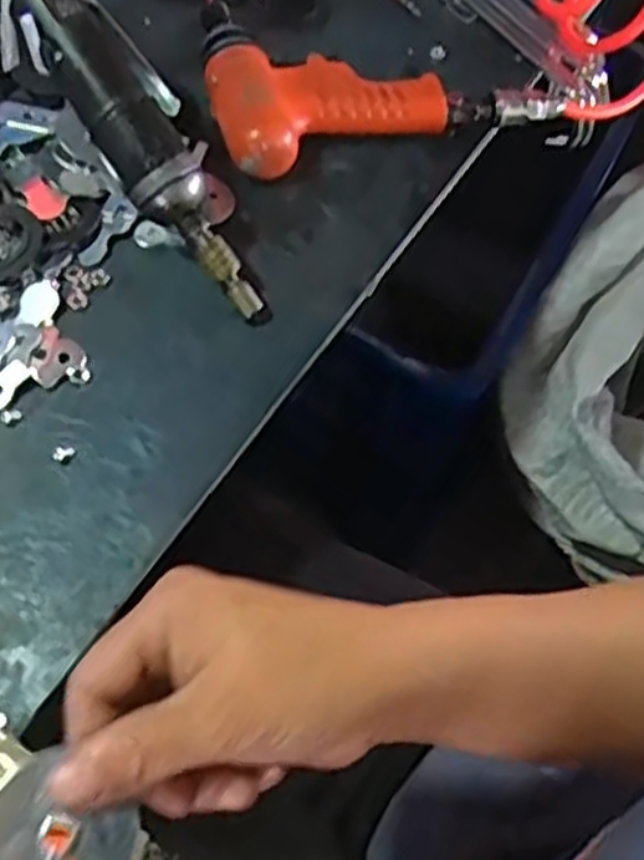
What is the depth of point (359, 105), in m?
0.556
